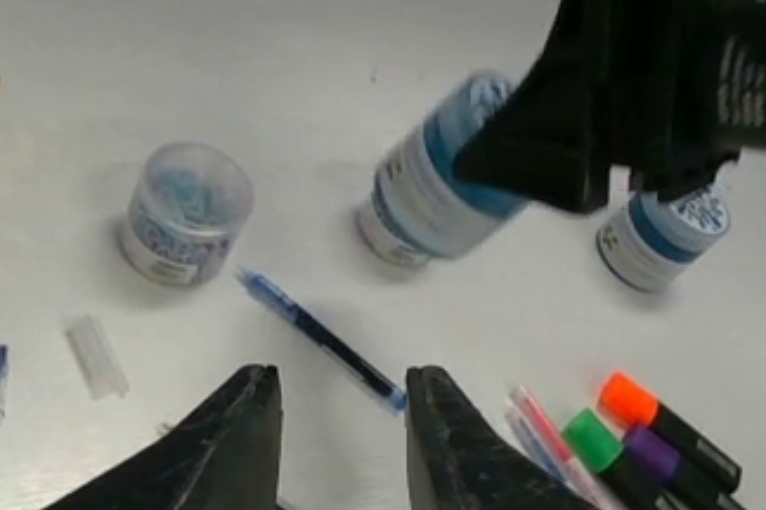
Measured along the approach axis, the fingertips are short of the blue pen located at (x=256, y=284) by 24.3cm.
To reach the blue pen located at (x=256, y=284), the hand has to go left.
